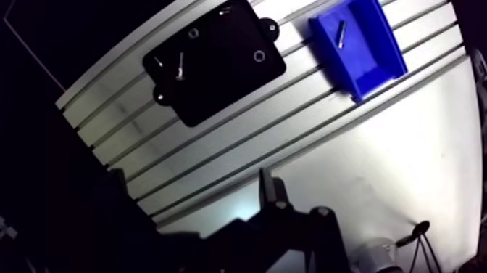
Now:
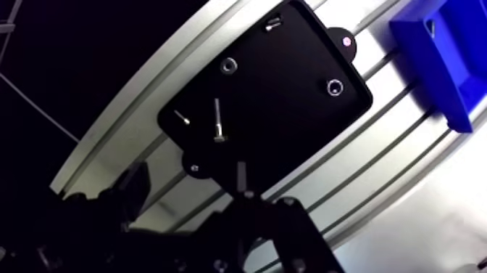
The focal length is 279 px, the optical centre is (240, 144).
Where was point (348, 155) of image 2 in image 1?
[268, 106]
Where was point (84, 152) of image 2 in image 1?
[87, 79]
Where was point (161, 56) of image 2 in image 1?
[152, 21]
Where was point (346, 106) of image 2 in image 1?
[265, 69]
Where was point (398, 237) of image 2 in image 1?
[310, 186]
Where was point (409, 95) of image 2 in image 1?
[319, 72]
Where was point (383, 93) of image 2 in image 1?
[298, 66]
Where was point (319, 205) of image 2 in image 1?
[243, 142]
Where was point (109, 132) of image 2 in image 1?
[108, 67]
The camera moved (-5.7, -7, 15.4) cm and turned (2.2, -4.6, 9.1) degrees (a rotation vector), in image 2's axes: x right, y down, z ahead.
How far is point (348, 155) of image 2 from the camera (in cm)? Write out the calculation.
Same point in image 1: (268, 106)
Lens distortion: too large to triangulate
Estimated depth ~ 32.7 cm
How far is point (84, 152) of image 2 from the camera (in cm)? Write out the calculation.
Same point in image 1: (87, 79)
Lens distortion: too large to triangulate
Estimated depth ~ 32.1 cm
